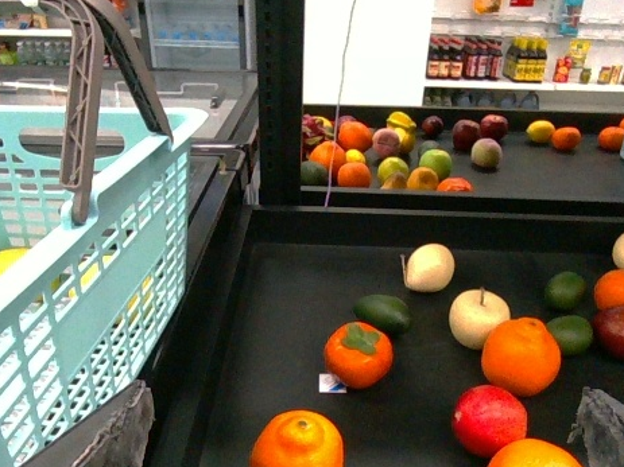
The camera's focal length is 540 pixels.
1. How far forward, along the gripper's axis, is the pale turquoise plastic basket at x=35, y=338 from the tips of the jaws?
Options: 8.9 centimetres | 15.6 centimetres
15.6 centimetres
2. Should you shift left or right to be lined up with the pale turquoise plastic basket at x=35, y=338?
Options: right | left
left
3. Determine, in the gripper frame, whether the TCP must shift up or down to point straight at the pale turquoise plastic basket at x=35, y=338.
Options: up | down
down
